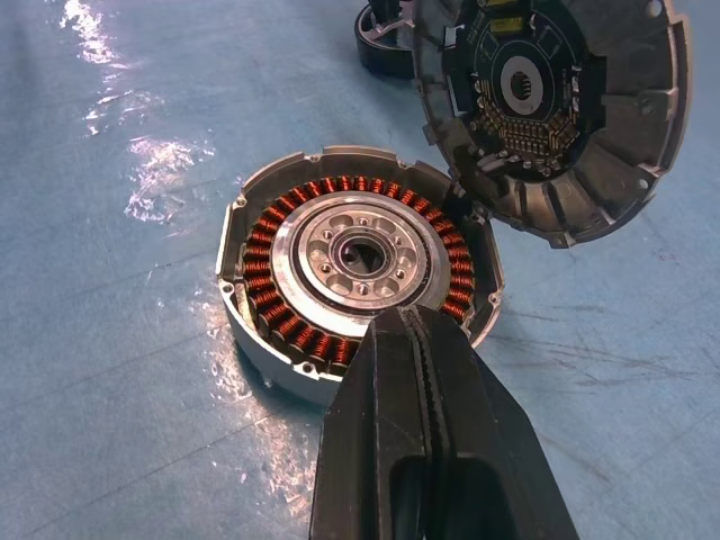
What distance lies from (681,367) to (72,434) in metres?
0.218

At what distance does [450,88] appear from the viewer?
0.476ft

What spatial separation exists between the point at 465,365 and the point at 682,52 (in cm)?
7.0

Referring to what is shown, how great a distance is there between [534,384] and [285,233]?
0.104 metres

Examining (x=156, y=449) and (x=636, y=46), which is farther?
(x=156, y=449)

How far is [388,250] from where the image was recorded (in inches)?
5.98

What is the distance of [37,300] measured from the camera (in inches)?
6.20

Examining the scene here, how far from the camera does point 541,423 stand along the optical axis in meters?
0.154

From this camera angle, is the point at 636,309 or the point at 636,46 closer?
the point at 636,46

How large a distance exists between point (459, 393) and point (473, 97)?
106mm

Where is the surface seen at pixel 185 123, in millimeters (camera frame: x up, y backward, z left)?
(72, -215, 82)

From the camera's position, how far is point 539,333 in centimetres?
17.2

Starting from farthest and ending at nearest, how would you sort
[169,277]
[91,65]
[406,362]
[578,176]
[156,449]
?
[91,65] → [169,277] → [156,449] → [578,176] → [406,362]

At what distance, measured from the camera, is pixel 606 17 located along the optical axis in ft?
0.287

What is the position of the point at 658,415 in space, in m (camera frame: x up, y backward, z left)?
(-0.052, -0.161, -0.110)

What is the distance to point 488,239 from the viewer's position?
0.155m

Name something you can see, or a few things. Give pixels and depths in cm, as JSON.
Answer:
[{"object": "raised lid", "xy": [550, 106], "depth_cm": 11.6}, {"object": "motor housing", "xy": [357, 264], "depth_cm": 15.2}, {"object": "glossy blue desk", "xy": [145, 169], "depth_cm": 19.6}]

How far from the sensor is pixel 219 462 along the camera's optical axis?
13.9 centimetres
